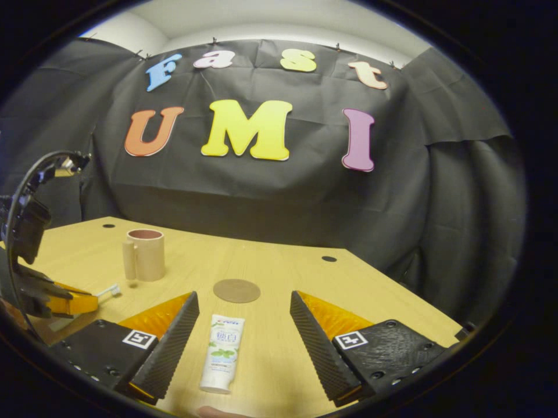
(1) Let me know the depth of the spot at (144, 230). (Unit: cm)
Solution: 31.2
(2) camera to the spot at (161, 111) distance pls
(Unit: cm)
Solution: 69.6
(3) How far from the camera would you say the spot at (199, 130) is in cm?
Solution: 69.6
(4) In this picture, how far from the camera is the spot at (339, 105) in cm?
Solution: 67.6
(5) How far away does the spot at (111, 132) sit from the point where this was shot in cm?
Solution: 66.5
